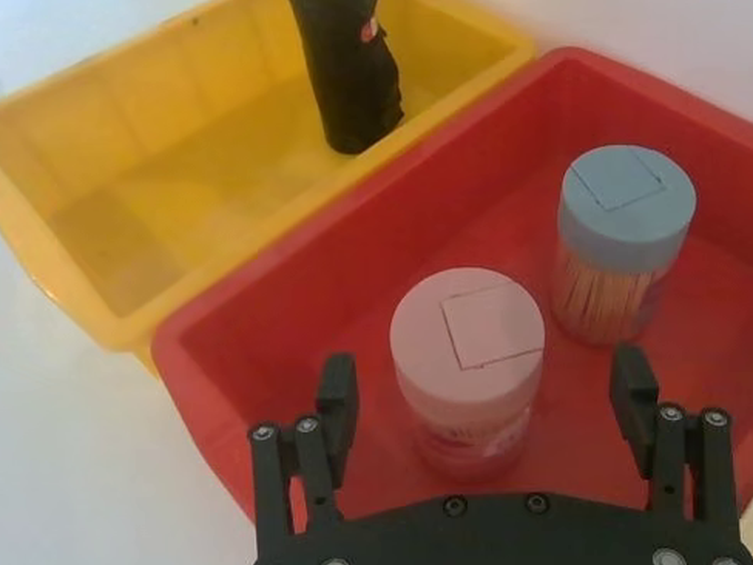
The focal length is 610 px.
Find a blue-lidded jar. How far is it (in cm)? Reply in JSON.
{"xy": [624, 243], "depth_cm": 21.3}
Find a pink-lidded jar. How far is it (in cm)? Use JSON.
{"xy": [468, 374], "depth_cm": 18.1}
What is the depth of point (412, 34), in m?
0.363
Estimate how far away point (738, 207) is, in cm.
27.9
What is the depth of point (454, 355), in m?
0.184
